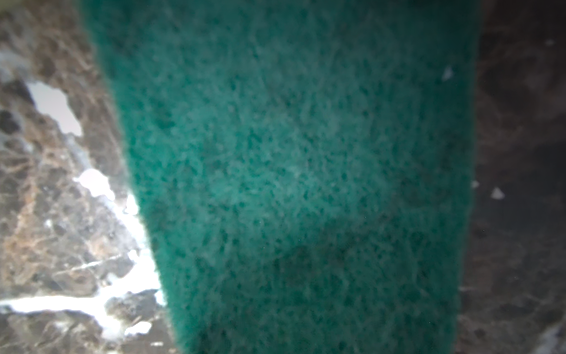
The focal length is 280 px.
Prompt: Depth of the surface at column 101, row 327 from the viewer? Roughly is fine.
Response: approx. 10cm

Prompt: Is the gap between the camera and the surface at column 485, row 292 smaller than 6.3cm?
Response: no

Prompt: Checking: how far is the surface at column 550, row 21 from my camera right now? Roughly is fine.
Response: approx. 6cm

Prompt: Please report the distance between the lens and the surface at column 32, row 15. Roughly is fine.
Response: approx. 8cm

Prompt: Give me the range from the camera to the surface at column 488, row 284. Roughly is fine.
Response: approx. 8cm

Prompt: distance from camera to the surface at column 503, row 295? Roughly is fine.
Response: approx. 8cm

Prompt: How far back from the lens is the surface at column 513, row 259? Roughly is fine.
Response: approx. 8cm

